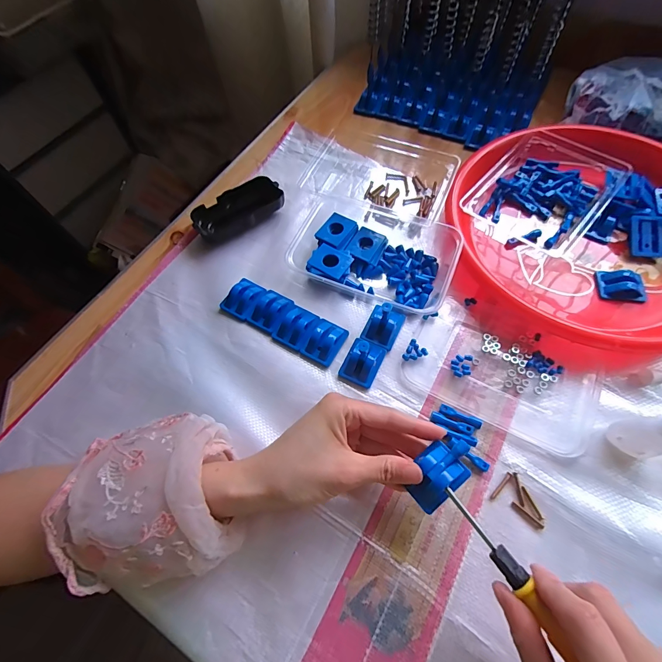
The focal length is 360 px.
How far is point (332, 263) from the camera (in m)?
0.384
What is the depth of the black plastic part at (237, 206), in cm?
43.5
